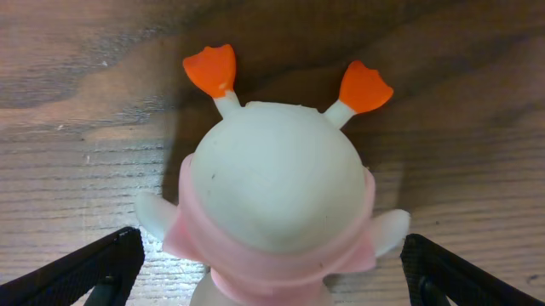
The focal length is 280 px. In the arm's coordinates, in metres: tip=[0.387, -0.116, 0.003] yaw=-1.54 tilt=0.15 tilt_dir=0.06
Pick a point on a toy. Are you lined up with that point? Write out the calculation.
Toy: at (269, 220)
Where the gripper would land: (269, 253)
Error right in the picture ~ 0.000 m
Error up in the picture ~ 0.025 m
Picture right, in the arm's axes = (cos(yaw), sin(yaw)) = (cos(-1.54), sin(-1.54)) = (0.031, -1.000)
Picture up, in the arm's axes = (-sin(yaw), cos(yaw)) = (1.000, 0.031)
Move = error right * picture right + error up * picture up = 0.000 * (0.031, -1.000) + 0.025 * (1.000, 0.031) = (0.025, 0.001) m
Target = tip + move = (0.387, -0.116) + (0.025, 0.001) = (0.412, -0.115) m
Distance to move = sqrt(0.025**2 + 0.001**2) = 0.025 m
Lined up (within 0.02 m)? 0.025 >= 0.02, so no
